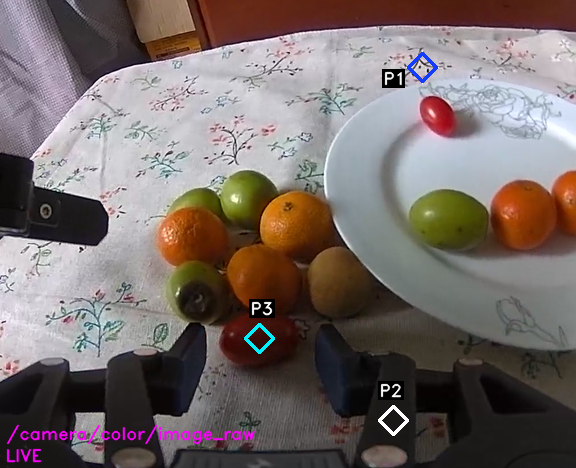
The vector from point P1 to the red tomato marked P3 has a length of 25.6 centimetres.
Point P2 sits 6.9 centimetres from the camera.
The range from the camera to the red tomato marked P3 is 16.2 centimetres.
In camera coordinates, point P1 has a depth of 30.9 centimetres.
